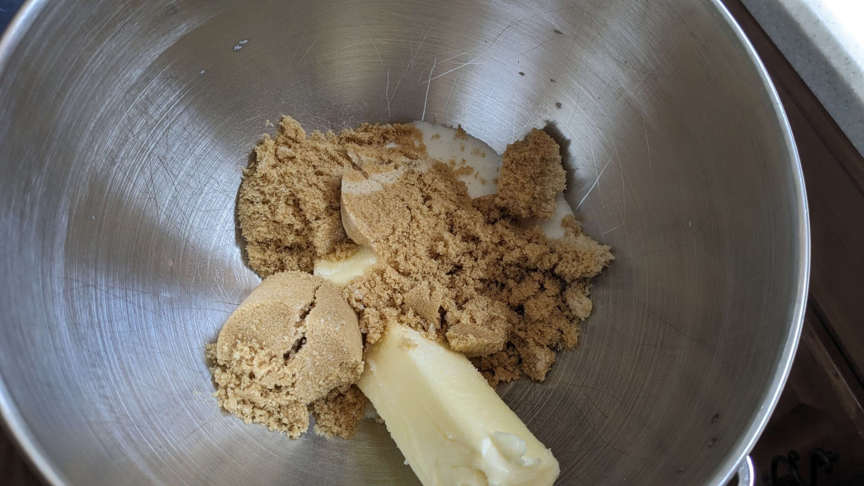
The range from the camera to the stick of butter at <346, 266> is 272 millimetres.
